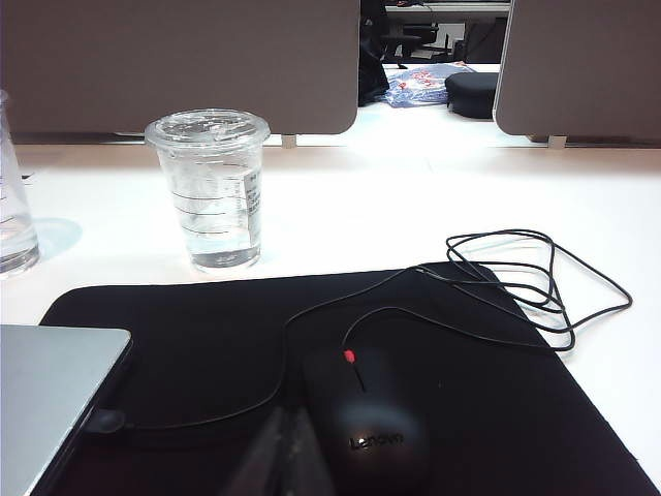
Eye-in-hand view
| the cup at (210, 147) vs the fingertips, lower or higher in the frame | higher |
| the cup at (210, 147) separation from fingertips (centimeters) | 28.7 |
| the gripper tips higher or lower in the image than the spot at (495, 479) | higher |
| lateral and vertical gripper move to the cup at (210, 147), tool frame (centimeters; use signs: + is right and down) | (-9.0, 3.7) |
